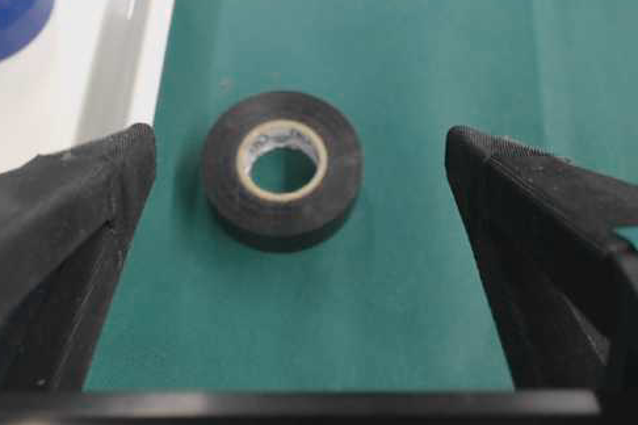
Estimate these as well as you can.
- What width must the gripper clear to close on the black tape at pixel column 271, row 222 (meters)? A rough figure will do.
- 0.06 m
